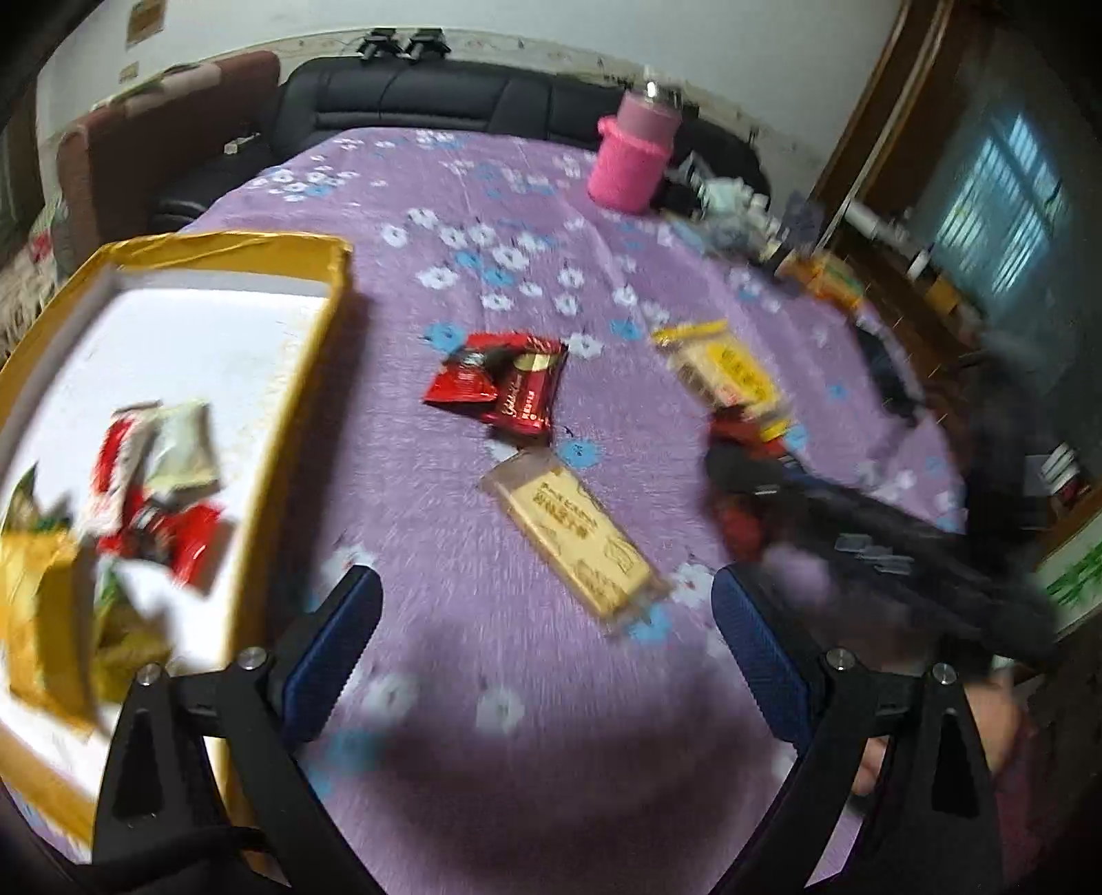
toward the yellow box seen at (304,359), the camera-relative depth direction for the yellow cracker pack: closer
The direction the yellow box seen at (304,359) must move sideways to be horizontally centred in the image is right.
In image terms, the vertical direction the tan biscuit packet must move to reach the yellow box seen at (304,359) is up.
